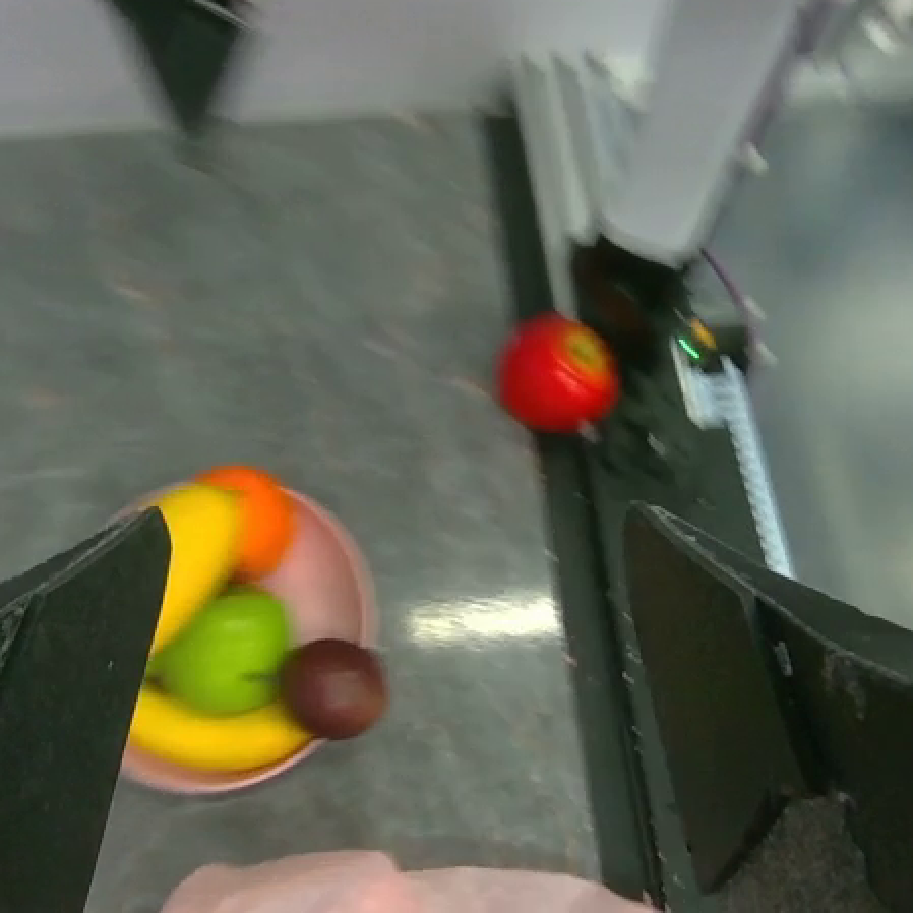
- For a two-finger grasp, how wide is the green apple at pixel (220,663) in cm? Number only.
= 7.5
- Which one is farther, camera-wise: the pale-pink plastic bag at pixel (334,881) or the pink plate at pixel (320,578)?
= pink plate
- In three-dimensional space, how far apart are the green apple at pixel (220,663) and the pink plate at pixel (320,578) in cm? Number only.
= 10.6
